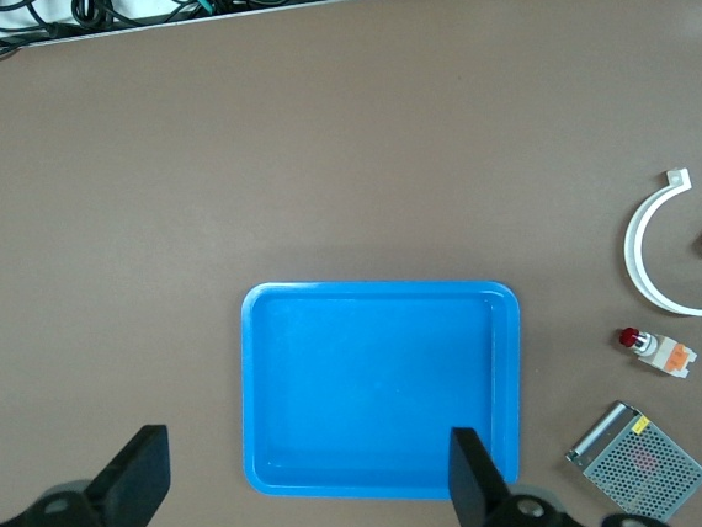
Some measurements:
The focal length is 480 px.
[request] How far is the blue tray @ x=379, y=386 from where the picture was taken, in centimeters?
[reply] approx. 60.2 cm
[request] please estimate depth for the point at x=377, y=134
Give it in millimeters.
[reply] approx. 603 mm
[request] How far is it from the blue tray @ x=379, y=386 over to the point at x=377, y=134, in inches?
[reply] approx. 12.4 in
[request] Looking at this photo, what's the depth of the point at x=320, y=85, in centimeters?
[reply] approx. 60.4 cm
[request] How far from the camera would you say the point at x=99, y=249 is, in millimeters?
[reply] approx. 611 mm
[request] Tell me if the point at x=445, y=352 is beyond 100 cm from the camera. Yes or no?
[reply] no
